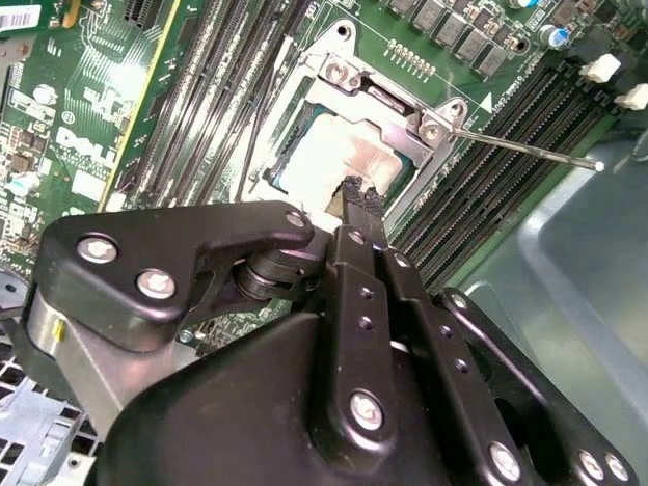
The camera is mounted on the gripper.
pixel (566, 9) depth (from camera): 15 centimeters.
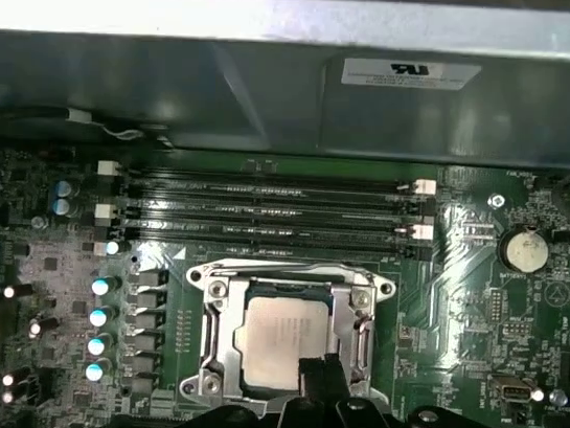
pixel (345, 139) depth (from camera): 17 centimeters.
